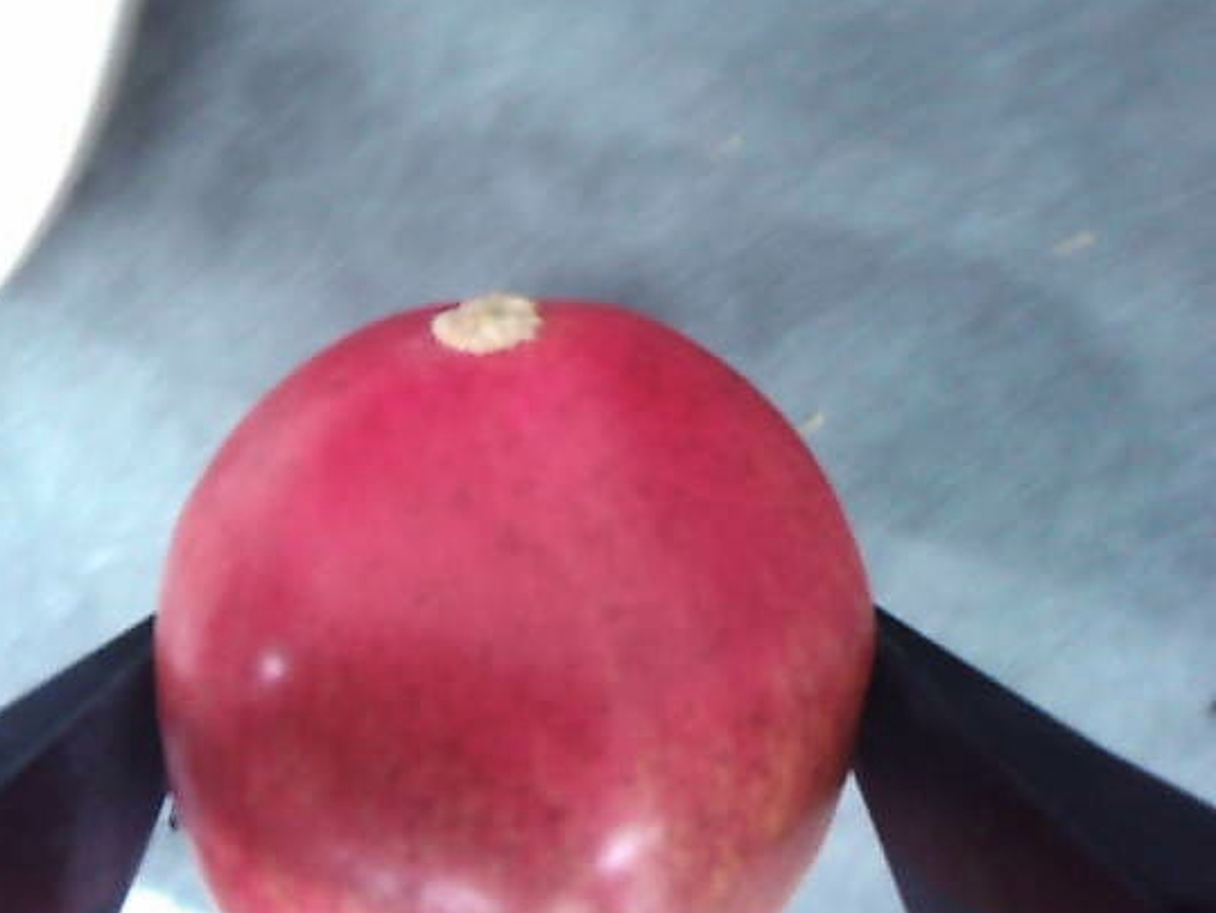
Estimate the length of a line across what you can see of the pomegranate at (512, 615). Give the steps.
Actual size ≈ 6.8 cm
Endpoints: (159, 615), (871, 615)
Size in pixels = 871 - 159 = 712 px
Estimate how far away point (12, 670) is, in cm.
18.6
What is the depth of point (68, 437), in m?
0.169
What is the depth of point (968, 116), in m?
0.127
